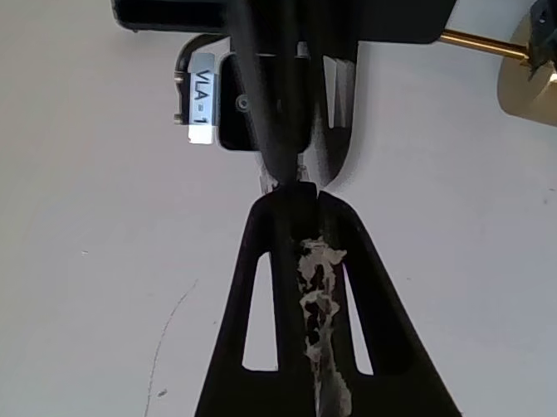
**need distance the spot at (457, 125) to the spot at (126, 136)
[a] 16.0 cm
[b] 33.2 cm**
b

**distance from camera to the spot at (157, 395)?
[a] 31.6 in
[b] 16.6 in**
b

